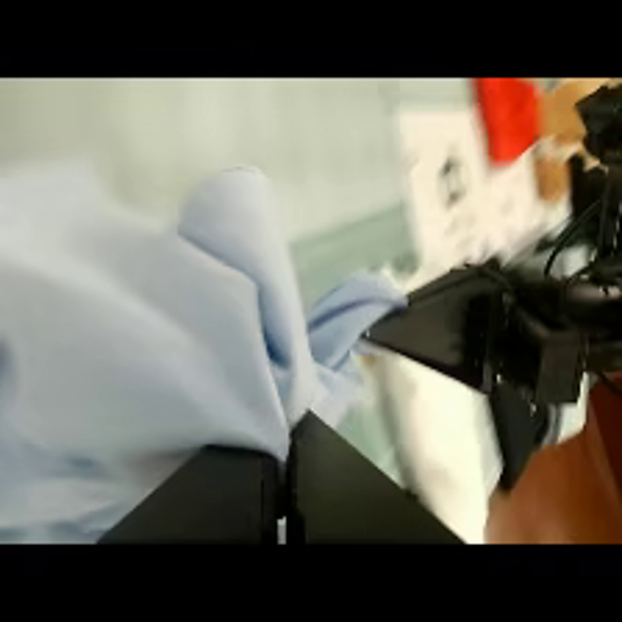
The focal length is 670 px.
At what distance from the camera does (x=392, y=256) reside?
0.735 metres

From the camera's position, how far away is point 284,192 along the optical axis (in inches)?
23.60

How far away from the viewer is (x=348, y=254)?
2.186 feet

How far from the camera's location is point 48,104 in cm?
41.8

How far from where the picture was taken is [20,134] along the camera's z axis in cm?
40.1

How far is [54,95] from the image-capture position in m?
0.422
